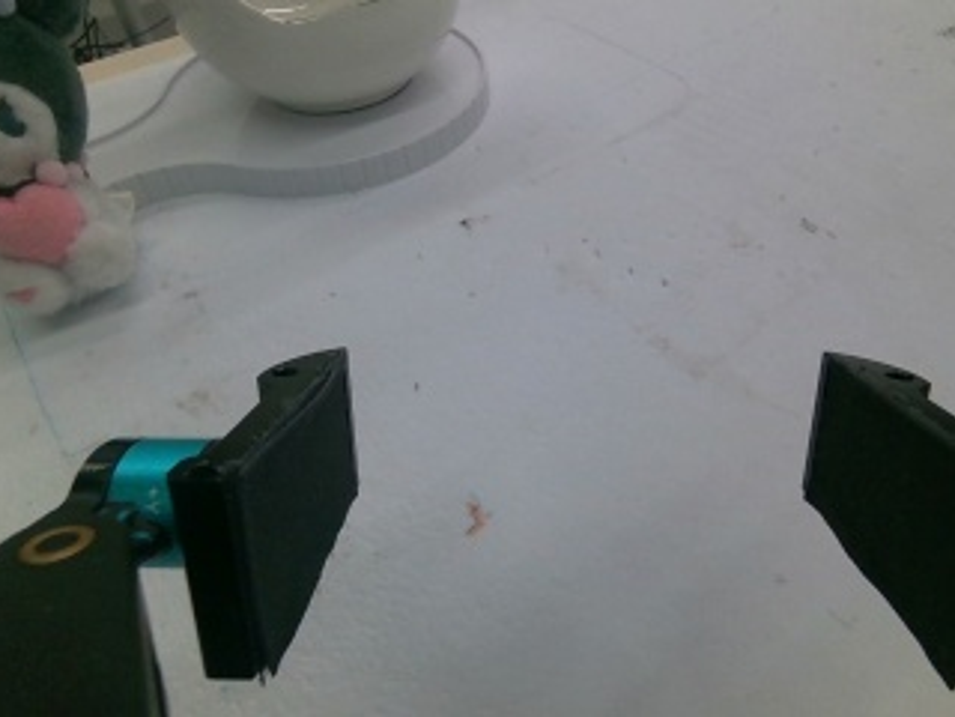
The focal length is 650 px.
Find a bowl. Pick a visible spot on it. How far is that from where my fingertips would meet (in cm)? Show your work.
Where the fingertips would meet: pixel (574, 401), depth ≈ 11.4 cm
Bowl: pixel (320, 46), depth ≈ 26.5 cm
Forward = object depth - fingertip depth = 26.5 - 11.4 = 15.1 cm
Right of the fingertips ≈ -9.1 cm
Down from the fingertips ≈ -13.6 cm
Distance = √(forward² + right² + down²) = √(15.1² + (-9.1)² + (-13.6)²) = 22.3 cm
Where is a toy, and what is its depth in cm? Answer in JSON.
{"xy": [1, 141], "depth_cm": 20.7}
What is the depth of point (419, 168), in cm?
30.4
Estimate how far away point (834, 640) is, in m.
0.167
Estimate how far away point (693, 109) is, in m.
0.337
